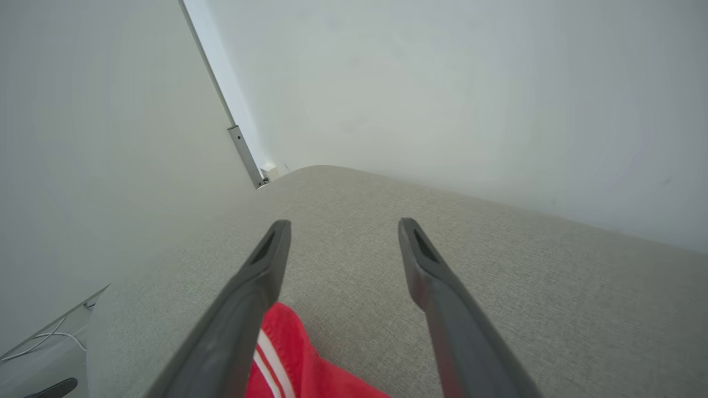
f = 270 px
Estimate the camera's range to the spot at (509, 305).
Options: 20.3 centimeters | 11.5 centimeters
20.3 centimeters
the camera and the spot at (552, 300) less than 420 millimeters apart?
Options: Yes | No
Yes
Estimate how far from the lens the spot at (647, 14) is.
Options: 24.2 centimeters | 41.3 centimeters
24.2 centimeters
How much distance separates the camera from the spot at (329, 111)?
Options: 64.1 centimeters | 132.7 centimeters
64.1 centimeters
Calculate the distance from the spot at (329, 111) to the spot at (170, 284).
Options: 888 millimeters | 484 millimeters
484 millimeters
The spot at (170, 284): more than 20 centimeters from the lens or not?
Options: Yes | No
Yes
